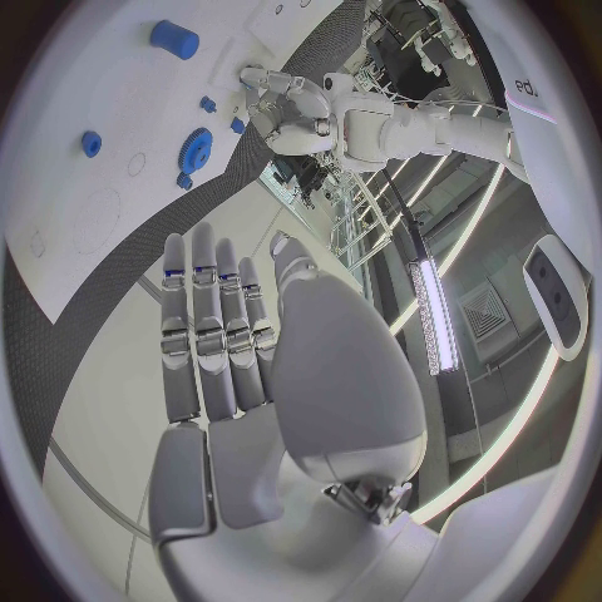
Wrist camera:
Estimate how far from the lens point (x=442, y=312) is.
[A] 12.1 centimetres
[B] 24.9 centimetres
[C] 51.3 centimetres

[C] 51.3 centimetres

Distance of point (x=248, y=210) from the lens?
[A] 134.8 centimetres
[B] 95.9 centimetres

[A] 134.8 centimetres

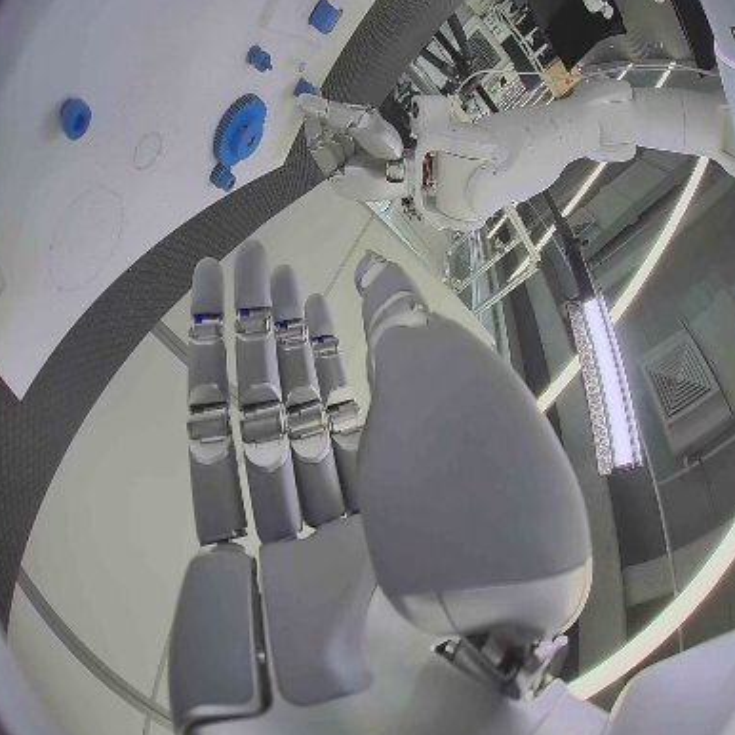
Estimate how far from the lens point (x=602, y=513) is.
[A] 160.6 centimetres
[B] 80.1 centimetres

[A] 160.6 centimetres

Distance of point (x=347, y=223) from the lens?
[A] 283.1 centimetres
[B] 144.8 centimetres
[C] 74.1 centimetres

[B] 144.8 centimetres

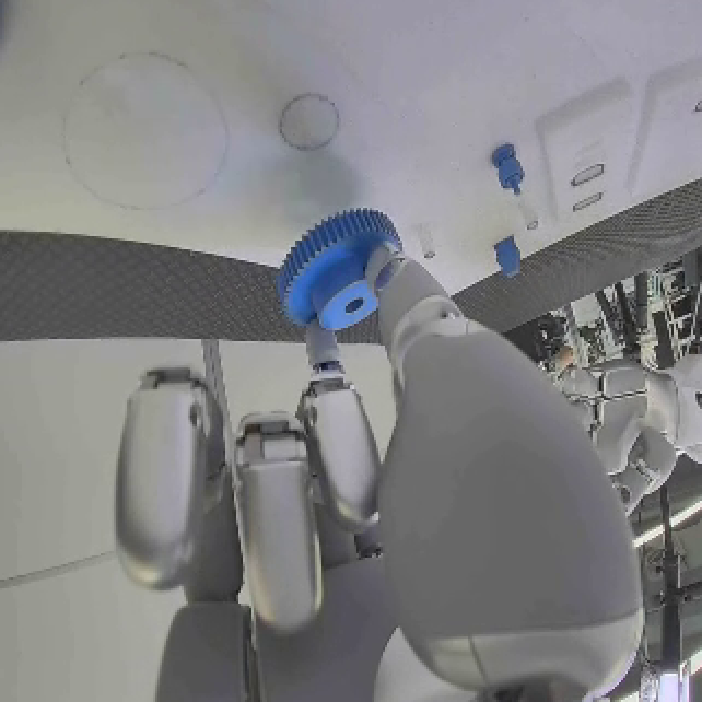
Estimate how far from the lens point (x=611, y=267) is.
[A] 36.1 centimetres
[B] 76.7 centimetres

[A] 36.1 centimetres

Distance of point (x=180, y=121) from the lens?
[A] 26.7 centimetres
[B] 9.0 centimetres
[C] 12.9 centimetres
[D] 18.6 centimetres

[B] 9.0 centimetres

